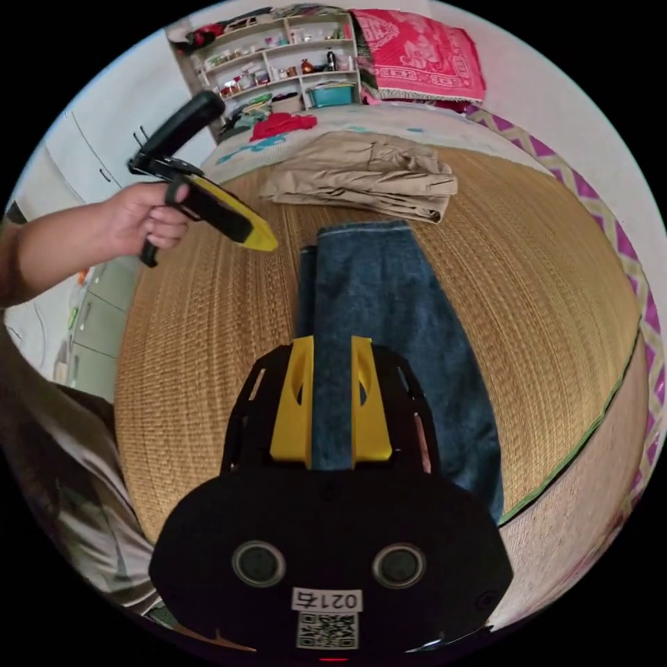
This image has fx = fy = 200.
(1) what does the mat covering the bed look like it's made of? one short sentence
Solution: It looks like woven straw or bamboo.
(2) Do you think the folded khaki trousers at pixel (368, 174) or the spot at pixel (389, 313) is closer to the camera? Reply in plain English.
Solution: When the folded khaki trousers at pixel (368, 174) and the spot at pixel (389, 313) are compared by distance to the camera, the closer is the spot at pixel (389, 313).
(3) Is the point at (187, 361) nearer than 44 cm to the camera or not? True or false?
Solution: true
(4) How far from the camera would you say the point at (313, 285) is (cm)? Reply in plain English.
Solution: Seen from the camera, the point at (313, 285) lies at a depth of 27.3 cm.
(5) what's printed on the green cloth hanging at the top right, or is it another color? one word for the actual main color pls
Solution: Pink
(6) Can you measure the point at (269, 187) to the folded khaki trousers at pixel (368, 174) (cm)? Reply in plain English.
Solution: distance from the point at (269, 187) to the folded khaki trousers at pixel (368, 174) is roughly 21.3 cm
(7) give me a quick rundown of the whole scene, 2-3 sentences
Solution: A gripper with yellow jaws is over a folded dark blue denim garment on a bed covered with a woven mat, with a folded khaki garment just beyond it. On the left, a person's hand holds another black and yellow gripper. Shelves full of small items and a pink patterned cloth are in the background.
